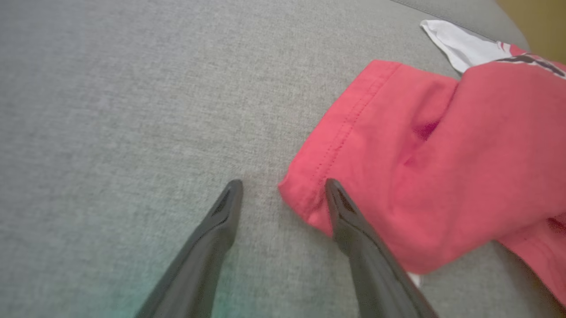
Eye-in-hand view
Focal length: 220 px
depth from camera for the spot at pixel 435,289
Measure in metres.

0.101 m

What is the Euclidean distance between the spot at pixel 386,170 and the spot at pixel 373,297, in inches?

2.3 in

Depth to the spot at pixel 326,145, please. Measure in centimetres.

10.9 cm

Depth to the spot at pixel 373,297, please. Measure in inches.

2.4 in

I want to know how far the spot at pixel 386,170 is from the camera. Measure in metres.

0.102 m

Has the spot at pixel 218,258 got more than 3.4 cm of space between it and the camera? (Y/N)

Y

